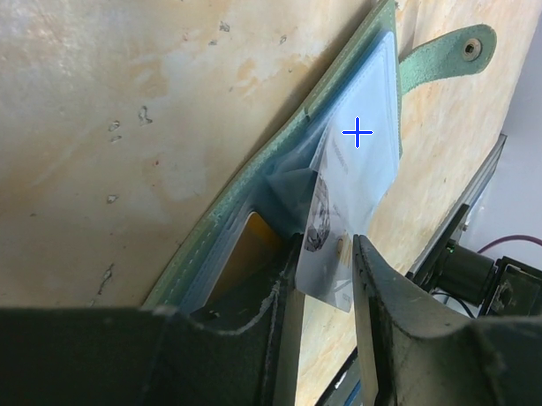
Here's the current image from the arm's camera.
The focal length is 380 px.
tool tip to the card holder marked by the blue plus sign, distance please Distance is 44 mm.
